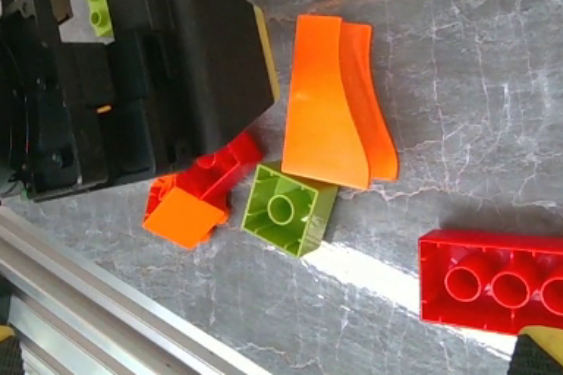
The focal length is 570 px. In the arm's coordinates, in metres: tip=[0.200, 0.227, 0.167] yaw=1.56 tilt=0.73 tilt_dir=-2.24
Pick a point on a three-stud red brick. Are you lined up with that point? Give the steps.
Three-stud red brick: at (519, 281)
Spot straight below the gripper: (496, 217)
Gap right in the picture: about 0.012 m
Gap up in the picture: about -0.020 m
Picture right, in the arm's axes = (cos(yaw), sin(yaw)) = (cos(1.56), sin(1.56)) = (0.011, 1.000)
Picture up, in the arm's axes = (-sin(yaw), cos(yaw)) = (-1.000, 0.011)
Move = gap right * picture right + gap up * picture up = 0.012 * (0.011, 1.000) + (-0.020) * (-1.000, 0.011) = (0.020, 0.012) m
Goal = tip + move = (0.200, 0.227) + (0.020, 0.012) = (0.220, 0.239) m
Distance to move = sqrt(0.020^2 + 0.012^2) = 0.023 m
Lined up (within 0.02 m)? 0.023 >= 0.02, so no
